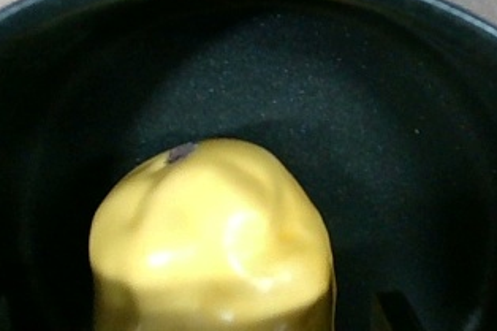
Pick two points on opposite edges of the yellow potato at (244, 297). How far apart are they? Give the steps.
Physical span ≈ 5.9 cm
Edge pixels: (93, 301), (334, 296)
Span in the image = √((334 − 93)² + (301 − 296)²) = 241 px
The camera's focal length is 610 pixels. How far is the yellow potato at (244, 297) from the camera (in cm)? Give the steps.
Depth = focal length × physical span / span in the image = 610 × 5.9 / 241 = 14.9 cm
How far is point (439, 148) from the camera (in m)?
0.181
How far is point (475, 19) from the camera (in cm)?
9.2
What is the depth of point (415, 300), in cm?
19.2
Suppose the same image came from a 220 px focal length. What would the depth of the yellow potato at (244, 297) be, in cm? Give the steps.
Depth = focal length × physical span / span in the image = 220 × 5.9 / 241 = 5.4 cm
